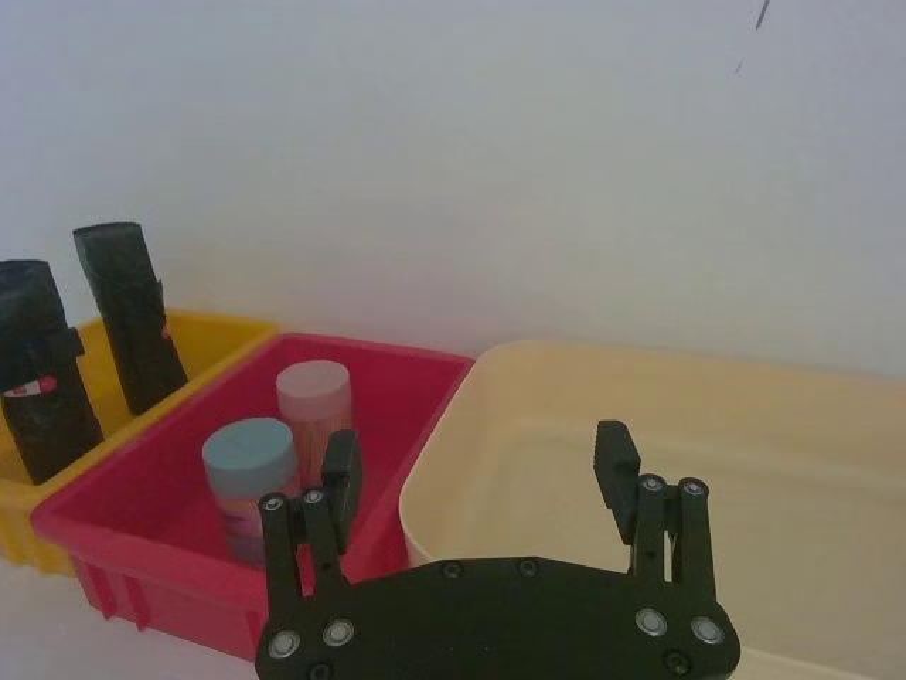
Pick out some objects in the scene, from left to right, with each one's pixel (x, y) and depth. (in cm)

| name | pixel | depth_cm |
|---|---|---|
| black wrapped package | [51, 421] | 35.3 |
| black wrapped package | [115, 259] | 41.4 |
| red plastic bin | [146, 544] | 26.4 |
| yellow plastic bin | [207, 344] | 51.1 |
| jar with blue lid | [245, 461] | 29.8 |
| jar with pink lid | [314, 397] | 36.2 |
| beige plastic bin | [804, 471] | 41.0 |

